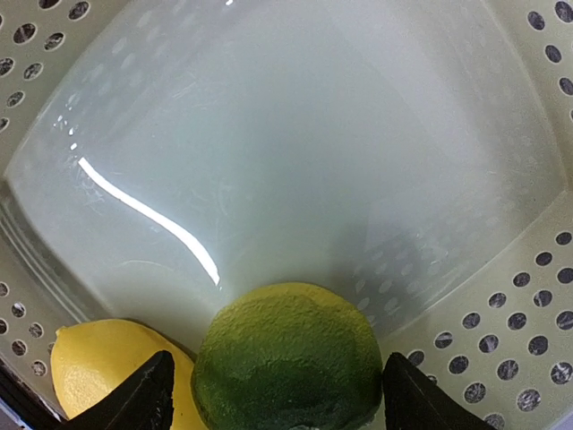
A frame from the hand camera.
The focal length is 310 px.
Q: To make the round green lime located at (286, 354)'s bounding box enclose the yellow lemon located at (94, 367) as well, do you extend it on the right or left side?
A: left
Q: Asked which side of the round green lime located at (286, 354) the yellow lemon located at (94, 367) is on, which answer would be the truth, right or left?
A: left
